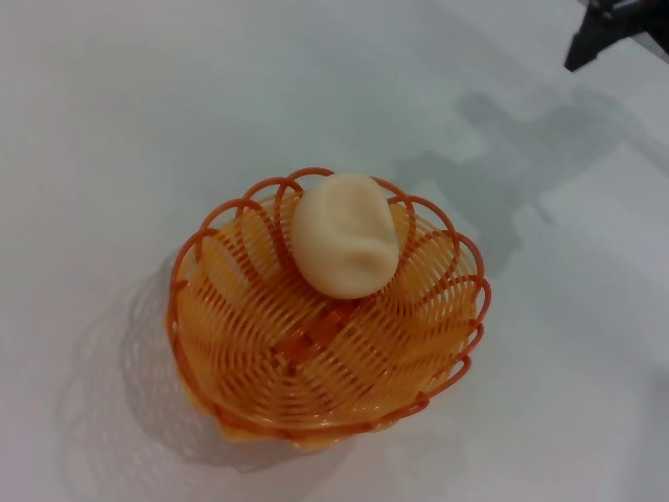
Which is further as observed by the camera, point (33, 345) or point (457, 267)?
point (457, 267)

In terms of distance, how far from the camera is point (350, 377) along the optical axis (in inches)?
11.44

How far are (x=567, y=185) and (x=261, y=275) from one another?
291 mm

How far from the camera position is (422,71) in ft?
1.696

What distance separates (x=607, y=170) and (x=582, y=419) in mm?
260

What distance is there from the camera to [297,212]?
0.306 m

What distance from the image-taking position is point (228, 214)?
34.0cm

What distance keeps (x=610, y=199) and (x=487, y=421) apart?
0.264 meters

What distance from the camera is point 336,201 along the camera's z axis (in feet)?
1.002

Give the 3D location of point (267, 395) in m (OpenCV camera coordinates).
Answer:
(-0.025, 0.060, 0.269)

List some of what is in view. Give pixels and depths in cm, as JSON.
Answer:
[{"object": "basket", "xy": [273, 357], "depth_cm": 28.5}, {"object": "pastry", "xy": [344, 235], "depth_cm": 30.0}]

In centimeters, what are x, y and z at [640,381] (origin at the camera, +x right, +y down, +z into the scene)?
(18.6, 7.6, 38.3)

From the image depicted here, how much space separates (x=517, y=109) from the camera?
53.8 cm

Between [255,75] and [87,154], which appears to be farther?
[255,75]

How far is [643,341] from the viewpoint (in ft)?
1.341

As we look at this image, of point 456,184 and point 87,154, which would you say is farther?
point 456,184

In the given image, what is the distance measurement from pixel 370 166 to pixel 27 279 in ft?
0.721

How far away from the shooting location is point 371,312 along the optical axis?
0.322m
